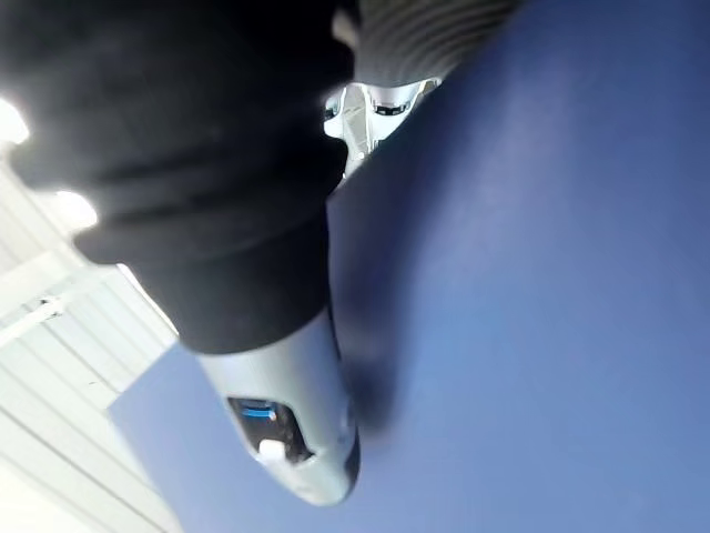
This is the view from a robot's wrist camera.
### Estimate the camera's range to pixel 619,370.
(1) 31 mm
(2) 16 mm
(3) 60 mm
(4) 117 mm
(4)

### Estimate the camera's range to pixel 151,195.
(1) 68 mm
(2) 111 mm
(1)

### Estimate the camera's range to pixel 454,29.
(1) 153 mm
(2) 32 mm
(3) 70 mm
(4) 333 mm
(1)

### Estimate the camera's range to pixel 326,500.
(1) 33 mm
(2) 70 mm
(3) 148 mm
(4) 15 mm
(3)

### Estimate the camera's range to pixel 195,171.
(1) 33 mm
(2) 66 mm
(2)

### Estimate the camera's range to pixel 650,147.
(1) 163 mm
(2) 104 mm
(2)

